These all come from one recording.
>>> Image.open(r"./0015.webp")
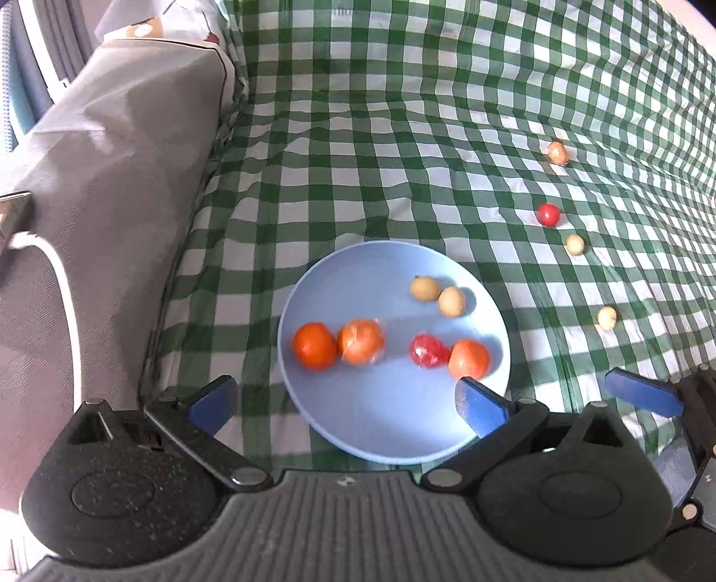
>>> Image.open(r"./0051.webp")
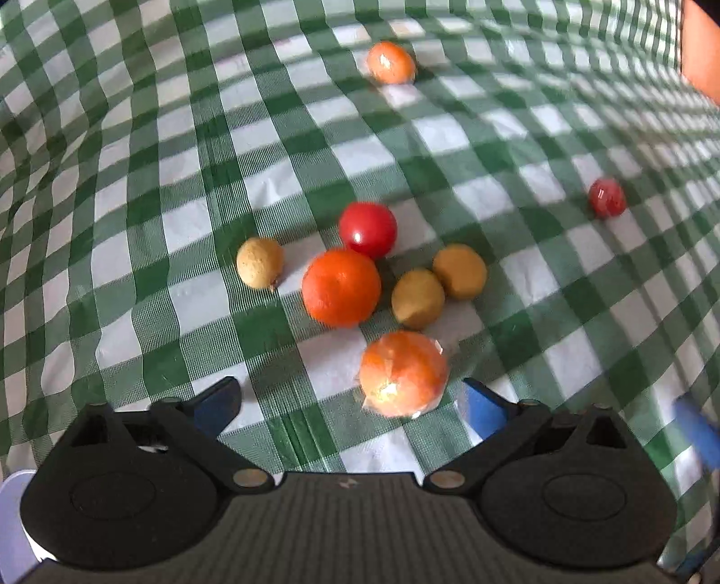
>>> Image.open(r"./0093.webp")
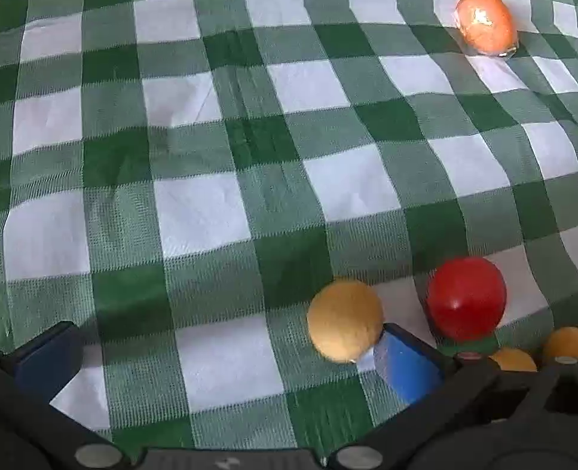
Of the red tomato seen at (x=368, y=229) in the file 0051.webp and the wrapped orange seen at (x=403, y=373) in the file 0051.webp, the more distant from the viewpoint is the red tomato.
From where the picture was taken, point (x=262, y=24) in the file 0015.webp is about 0.379 meters away.
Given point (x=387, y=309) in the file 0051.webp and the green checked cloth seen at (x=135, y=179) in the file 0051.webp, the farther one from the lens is the green checked cloth seen at (x=135, y=179) in the file 0051.webp.
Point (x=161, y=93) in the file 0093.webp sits 0.183 meters from the camera.
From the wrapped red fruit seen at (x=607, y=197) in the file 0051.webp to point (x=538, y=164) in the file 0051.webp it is 0.059 meters.
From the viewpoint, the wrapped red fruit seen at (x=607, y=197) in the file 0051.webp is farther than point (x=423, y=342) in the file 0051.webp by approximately 0.056 meters.
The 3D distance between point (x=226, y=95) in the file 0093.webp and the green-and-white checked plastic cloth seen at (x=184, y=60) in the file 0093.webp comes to 0.030 meters.
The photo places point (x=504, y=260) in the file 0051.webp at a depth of 0.180 meters.
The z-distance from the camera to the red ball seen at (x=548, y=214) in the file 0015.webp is 0.369 meters.
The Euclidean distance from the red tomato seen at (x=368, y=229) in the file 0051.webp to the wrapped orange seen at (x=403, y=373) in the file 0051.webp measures 0.073 meters.
